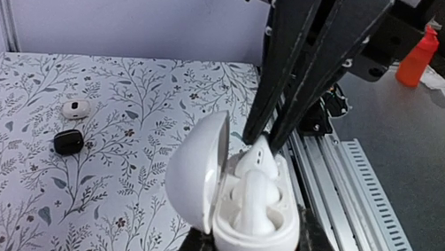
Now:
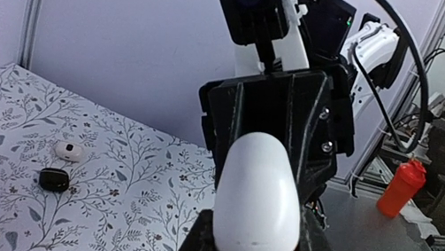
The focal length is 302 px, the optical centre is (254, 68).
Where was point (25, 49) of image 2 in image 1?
[8, 32]
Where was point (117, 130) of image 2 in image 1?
[118, 73]
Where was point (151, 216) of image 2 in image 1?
[171, 144]
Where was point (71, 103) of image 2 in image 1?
[67, 64]
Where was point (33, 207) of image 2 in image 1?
[56, 176]
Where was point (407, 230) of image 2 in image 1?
[431, 97]
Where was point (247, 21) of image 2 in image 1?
moved
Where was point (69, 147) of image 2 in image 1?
[74, 105]
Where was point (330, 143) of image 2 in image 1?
moved
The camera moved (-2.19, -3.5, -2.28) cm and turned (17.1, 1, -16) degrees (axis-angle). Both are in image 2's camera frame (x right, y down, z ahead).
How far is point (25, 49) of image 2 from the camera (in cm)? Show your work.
Same point in image 1: (8, 32)
Lens distortion: too large to triangulate
Depth ≈ 67.6 cm
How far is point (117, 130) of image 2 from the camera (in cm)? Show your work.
Same point in image 1: (118, 73)
Lens distortion: too large to triangulate
Depth ≈ 63.6 cm
